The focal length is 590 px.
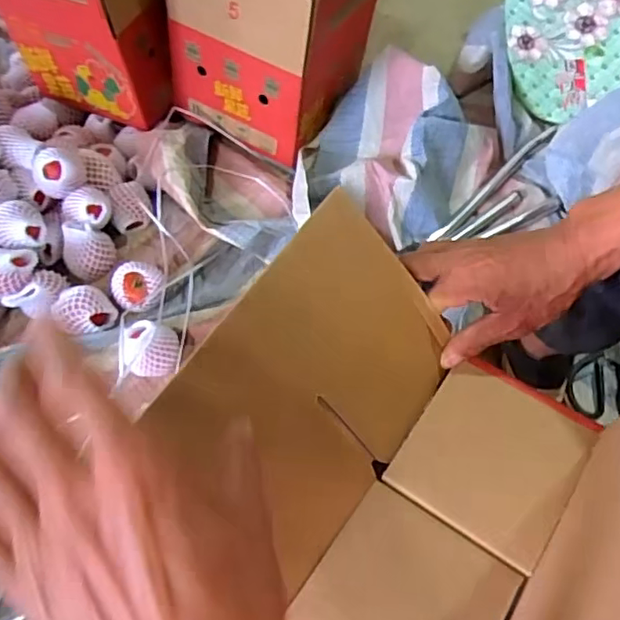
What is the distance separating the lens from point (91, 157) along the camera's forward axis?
0.934 meters

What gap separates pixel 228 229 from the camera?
0.875 metres

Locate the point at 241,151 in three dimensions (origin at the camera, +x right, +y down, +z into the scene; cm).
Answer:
(-12.4, -28.7, 106.0)

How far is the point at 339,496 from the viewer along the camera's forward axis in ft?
1.323

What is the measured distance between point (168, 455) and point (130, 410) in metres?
0.578

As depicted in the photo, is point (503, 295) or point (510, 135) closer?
point (503, 295)

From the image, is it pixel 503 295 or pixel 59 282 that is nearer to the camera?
pixel 503 295

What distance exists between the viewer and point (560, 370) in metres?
0.731

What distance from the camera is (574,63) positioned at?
3.072 feet

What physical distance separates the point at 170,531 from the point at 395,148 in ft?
2.917

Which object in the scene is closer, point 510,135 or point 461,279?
point 461,279

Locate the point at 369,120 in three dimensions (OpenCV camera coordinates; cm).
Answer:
(10.1, -32.3, 100.0)

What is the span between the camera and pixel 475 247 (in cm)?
44.7

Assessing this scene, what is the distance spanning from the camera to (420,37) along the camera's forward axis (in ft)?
4.455

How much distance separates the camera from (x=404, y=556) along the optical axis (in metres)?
0.399

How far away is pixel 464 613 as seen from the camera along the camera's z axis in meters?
0.375

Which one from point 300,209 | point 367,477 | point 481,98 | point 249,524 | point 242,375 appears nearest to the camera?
point 249,524

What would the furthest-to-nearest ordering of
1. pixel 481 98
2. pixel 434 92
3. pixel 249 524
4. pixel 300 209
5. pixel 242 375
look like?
pixel 481 98 → pixel 434 92 → pixel 300 209 → pixel 242 375 → pixel 249 524

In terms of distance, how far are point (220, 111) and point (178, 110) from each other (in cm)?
7.8

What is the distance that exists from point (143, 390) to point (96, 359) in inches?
3.60

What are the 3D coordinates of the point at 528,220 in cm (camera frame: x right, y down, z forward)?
(35.1, -14.4, 93.9)

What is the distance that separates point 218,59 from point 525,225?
561mm

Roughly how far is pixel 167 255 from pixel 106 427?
740mm
